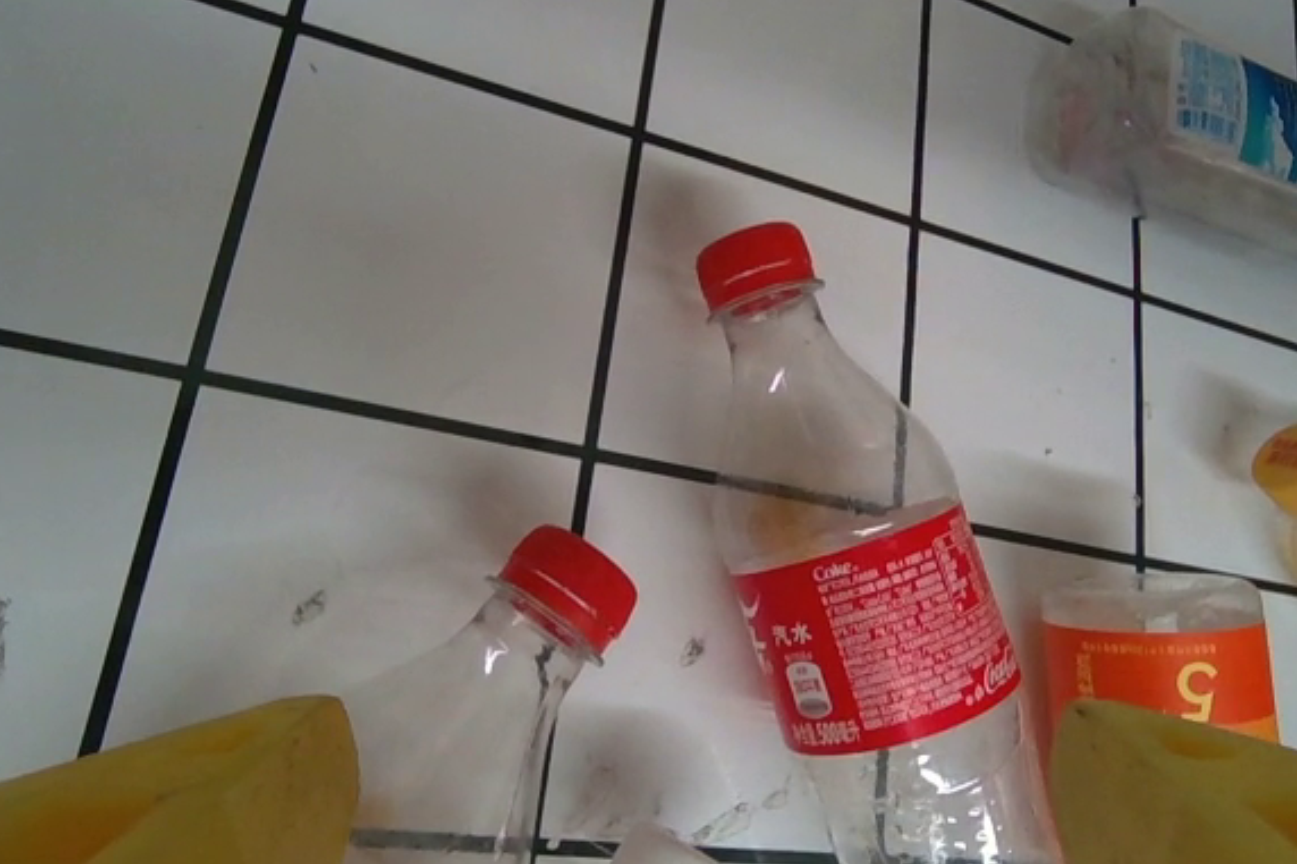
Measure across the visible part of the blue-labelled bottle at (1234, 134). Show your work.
Physical size ≈ 5.7 cm
Opposite edges: (1202, 224), (1260, 64)
Apparent size = √((1260 - 1202)² + (224 - 64)²) = 170 px
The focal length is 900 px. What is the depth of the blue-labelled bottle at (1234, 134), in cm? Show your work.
Depth = focal length · physical size / apparent size = 900 · 5.7 / 170 = 30.2 cm
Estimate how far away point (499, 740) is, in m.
0.222
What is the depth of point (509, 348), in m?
0.244
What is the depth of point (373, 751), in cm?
21.2
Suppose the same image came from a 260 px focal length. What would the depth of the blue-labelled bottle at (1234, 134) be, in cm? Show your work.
Depth = focal length · physical size / apparent size = 260 · 5.7 / 170 = 8.7 cm
